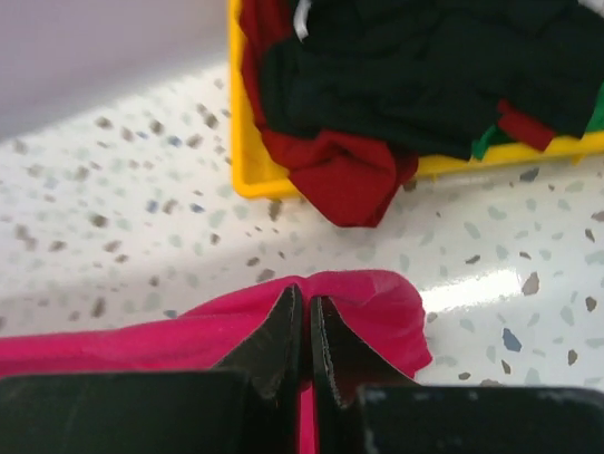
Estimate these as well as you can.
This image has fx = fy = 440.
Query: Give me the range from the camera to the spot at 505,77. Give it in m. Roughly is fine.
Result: 0.34
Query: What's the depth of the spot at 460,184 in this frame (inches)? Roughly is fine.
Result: 17
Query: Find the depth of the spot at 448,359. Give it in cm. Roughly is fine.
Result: 38
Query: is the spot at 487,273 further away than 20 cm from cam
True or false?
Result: True
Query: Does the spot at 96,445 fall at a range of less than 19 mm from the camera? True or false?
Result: False
